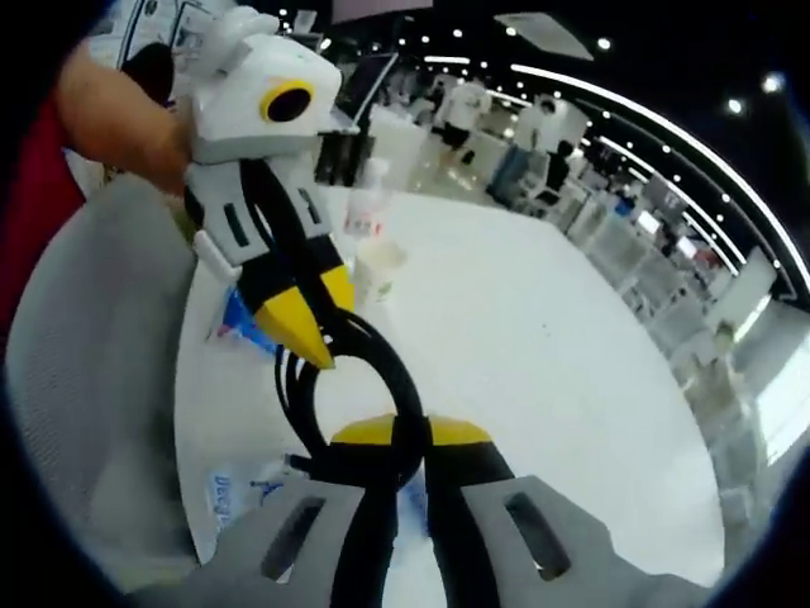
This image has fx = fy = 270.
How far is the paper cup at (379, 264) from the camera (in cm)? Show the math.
Physical span: about 8.8 cm
Edges: (373, 302), (384, 239)
Apparent span = sqrt((384 - 373)^2 + (302 - 239)^2) = 64 px
Distance from the camera = focal length * physical span / apparent span = 270 * 8.8 / 64 = 37.1 cm
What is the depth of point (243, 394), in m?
0.236
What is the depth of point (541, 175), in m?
2.504
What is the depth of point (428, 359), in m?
0.351
